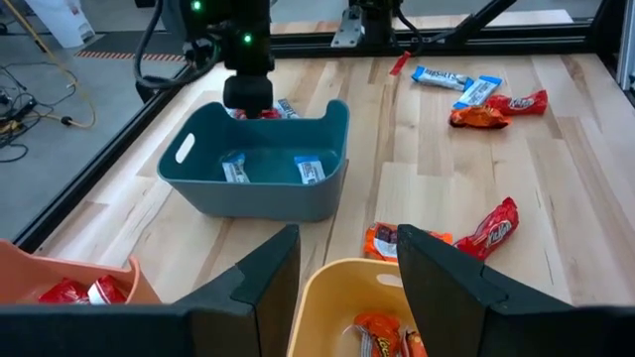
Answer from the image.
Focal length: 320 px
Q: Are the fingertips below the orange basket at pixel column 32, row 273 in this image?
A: No
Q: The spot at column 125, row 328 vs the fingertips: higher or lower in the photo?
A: Lower
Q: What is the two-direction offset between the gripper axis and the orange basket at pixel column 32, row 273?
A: Left 12 in, down 6 in
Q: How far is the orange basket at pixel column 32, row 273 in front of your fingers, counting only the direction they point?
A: 7 in
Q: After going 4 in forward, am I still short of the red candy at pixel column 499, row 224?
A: Yes
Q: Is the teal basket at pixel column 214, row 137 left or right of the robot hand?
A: Left
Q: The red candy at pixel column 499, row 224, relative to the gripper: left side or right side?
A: Right
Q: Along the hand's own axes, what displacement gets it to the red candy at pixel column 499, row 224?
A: Right 6 in, down 4 in, forward 7 in
